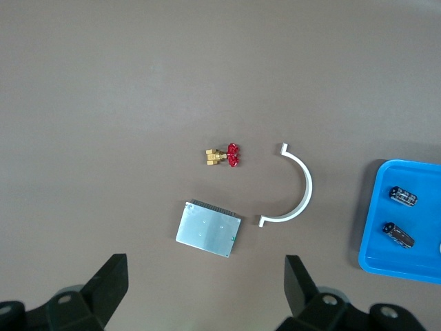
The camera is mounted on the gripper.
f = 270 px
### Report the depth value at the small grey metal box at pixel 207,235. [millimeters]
~609 mm.

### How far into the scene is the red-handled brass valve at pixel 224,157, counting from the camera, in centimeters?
~59.4 cm.

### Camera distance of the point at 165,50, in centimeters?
~59.7 cm.

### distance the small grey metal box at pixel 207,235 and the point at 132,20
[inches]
~20.2 in.

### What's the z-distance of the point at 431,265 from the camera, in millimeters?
~612 mm.

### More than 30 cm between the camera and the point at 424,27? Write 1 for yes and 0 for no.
1

